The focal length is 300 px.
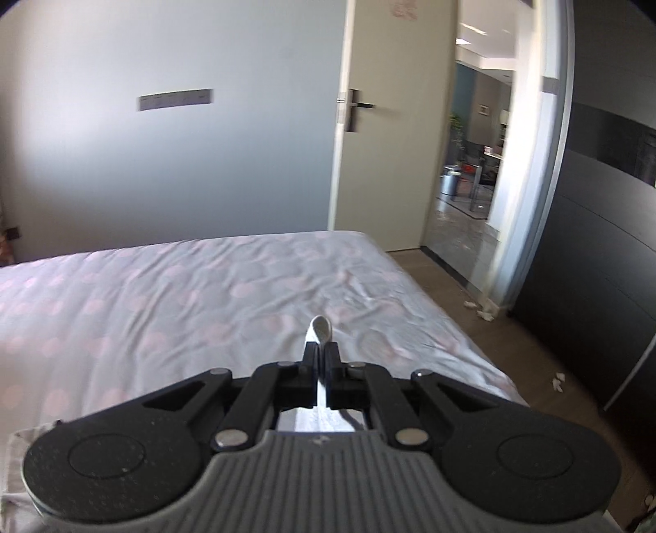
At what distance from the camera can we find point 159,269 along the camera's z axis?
89.6 cm

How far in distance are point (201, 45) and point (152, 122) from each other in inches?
20.91

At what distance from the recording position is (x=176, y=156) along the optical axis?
1.551 metres

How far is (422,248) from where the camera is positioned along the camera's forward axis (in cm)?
239.0

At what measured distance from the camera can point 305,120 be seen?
1633 millimetres

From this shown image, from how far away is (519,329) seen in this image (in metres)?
1.535

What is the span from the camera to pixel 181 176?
1.612 m

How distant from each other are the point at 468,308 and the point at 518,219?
2.009 feet

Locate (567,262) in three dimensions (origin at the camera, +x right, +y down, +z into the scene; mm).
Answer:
(1221, -67, 1178)

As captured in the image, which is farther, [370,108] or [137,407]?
[370,108]

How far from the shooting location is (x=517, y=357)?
52.68 inches

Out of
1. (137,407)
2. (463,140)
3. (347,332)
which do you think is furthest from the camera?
(463,140)

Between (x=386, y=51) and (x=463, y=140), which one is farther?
(x=463, y=140)

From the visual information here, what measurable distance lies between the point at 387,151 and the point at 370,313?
136.8 cm

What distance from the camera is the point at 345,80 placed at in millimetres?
1505

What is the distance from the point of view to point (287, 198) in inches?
72.88

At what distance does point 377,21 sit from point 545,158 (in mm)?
1227

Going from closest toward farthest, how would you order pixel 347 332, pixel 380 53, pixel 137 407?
pixel 137 407 < pixel 347 332 < pixel 380 53

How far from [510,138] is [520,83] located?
23.18 inches

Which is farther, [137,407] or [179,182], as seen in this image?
[179,182]

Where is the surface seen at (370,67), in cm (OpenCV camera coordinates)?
(27.8, -121.7, 148.6)

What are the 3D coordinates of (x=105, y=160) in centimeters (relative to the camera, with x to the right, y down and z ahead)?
(-130.2, -68.7, 140.0)

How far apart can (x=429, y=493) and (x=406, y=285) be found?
0.921m
